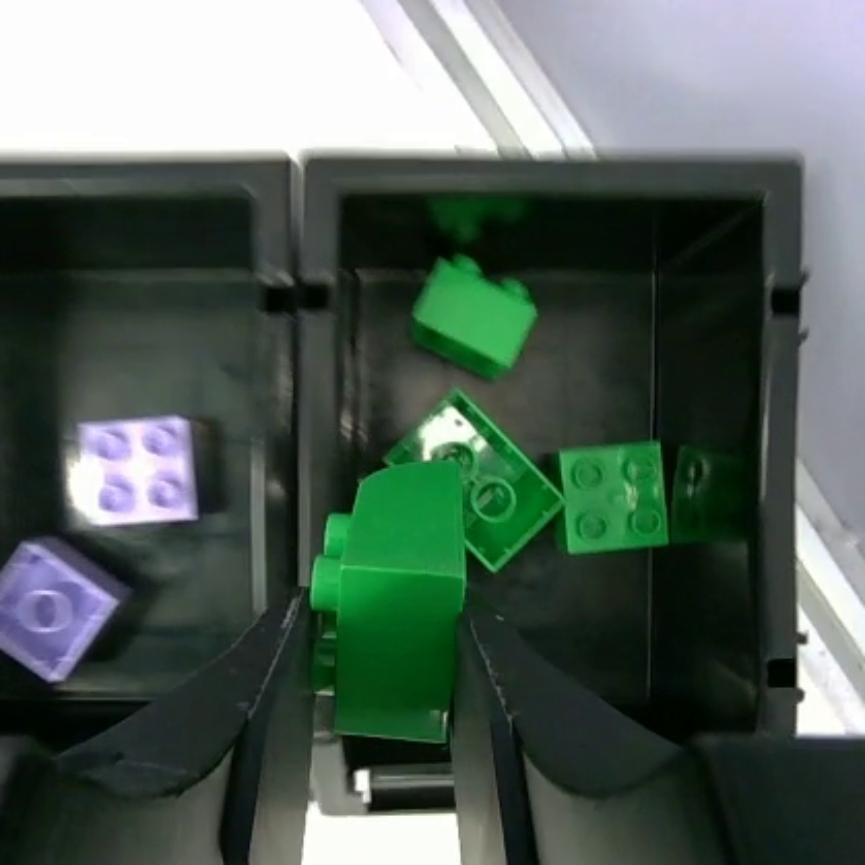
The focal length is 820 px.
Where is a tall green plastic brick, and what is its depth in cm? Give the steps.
Location: (399, 589)
Edge pixels: (312, 589), (462, 605)
Apparent size = √((462 - 312)² + (605 - 589)²) = 151 px
Physical size ≈ 2.4 cm
Depth = focal length × physical size / apparent size = 820 × 2.4 / 151 = 13.0 cm
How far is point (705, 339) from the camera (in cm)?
22.2
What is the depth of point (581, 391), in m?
0.256
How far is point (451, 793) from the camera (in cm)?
23.2
